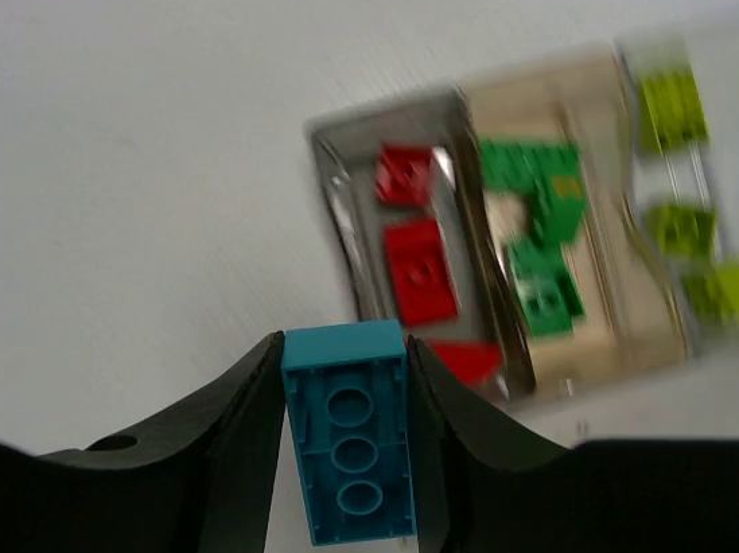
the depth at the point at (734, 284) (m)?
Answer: Maybe 0.287 m.
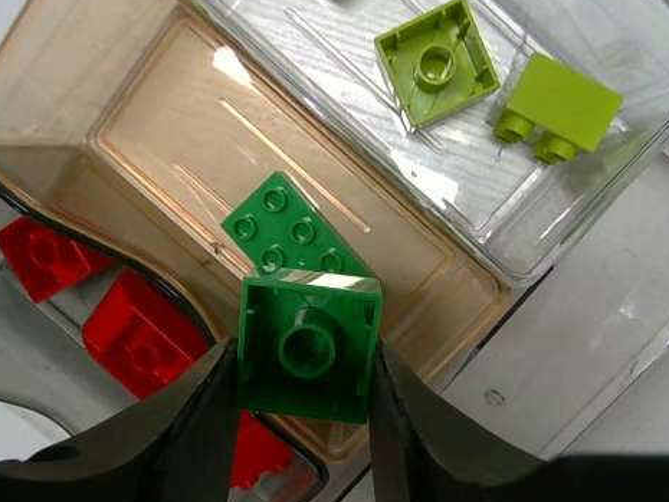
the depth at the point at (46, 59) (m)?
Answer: Maybe 0.183 m.
